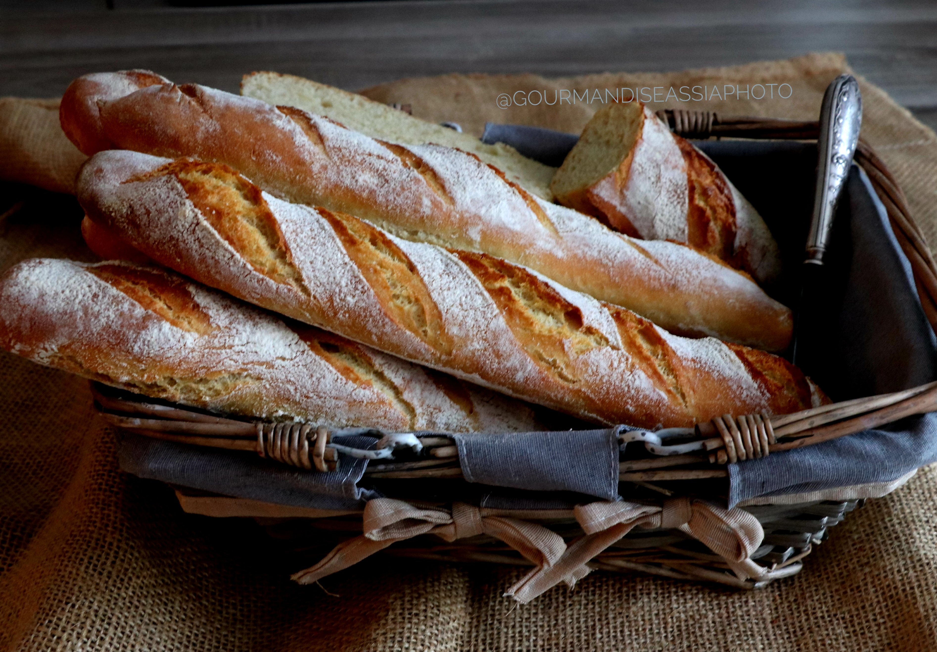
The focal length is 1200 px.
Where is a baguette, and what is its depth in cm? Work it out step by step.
Position in the image: (426, 302)
Opposite edges: (78, 184), (814, 403)
Apparent size = √((814 - 78)² + (403 - 184)²) = 768 px
Actual size ≈ 37.8 cm
Distance = focal length · actual size / apparent size = 1200 · 37.8 / 768 = 59.1 cm
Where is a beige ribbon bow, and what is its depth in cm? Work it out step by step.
Position in the image: (440, 524)
Opposite edges: (292, 575), (562, 538)
Apparent size = √((562 - 292)² + (575 - 538)²) = 273 px
Actual size ≈ 12.7 cm
Distance = focal length · actual size / apparent size = 1200 · 12.7 / 273 = 55.8 cm
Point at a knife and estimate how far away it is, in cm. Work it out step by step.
Position in the image: (827, 198)
Opposite edges: (796, 361), (850, 75)
Apparent size = √((850 - 796)² + (361 - 75)²) = 291 px
Actual size ≈ 17.0 cm
Distance = focal length · actual size / apparent size = 1200 · 17.0 / 291 = 70.1 cm
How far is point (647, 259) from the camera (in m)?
0.654
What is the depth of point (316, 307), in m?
0.581
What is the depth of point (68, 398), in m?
0.748
